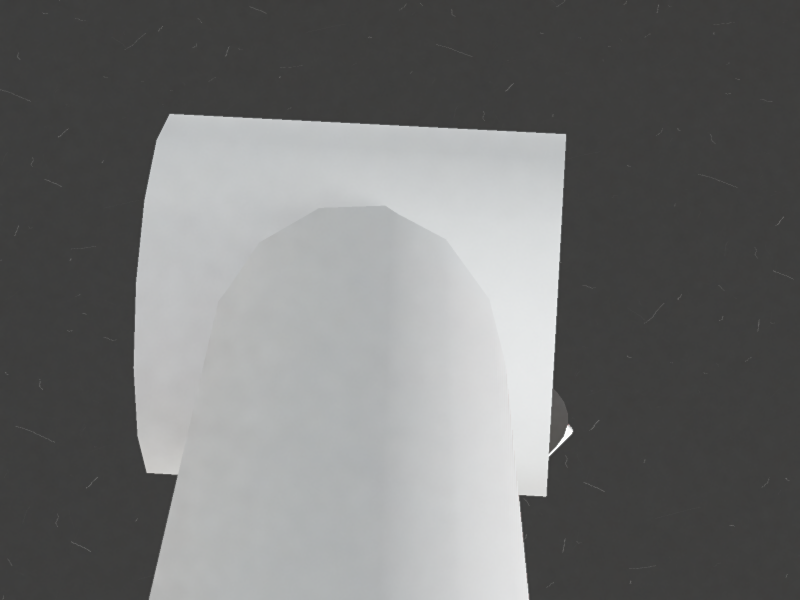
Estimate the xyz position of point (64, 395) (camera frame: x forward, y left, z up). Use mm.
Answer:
(2538, 322, -92)

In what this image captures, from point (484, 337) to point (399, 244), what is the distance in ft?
0.119

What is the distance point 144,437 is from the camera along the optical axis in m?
0.698

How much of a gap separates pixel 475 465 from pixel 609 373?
2018 mm

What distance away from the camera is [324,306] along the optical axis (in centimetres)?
60.6

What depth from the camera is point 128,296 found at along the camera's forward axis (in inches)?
103.38

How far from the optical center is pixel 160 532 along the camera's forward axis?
2425 mm

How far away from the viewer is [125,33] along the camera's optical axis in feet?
9.488

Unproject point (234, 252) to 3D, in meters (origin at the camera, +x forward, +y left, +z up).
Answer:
(0.682, 0.043, 0.012)

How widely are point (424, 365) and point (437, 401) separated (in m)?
0.020

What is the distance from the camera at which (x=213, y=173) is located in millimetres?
694

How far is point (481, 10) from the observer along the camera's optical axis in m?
2.914

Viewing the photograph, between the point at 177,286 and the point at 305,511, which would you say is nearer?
the point at 305,511

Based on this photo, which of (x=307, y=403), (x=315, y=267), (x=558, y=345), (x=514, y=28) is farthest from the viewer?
(x=514, y=28)

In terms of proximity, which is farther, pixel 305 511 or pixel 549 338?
pixel 549 338

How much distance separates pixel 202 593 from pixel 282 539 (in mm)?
18

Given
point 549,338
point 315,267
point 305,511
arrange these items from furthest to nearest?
1. point 549,338
2. point 315,267
3. point 305,511

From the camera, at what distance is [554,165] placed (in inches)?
27.36

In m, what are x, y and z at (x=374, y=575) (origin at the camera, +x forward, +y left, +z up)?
(0.461, 0.004, -0.048)

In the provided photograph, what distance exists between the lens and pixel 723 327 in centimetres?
259.3

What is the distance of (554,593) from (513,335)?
5.648ft

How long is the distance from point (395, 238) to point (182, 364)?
2.66 inches

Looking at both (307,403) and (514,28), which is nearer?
(307,403)
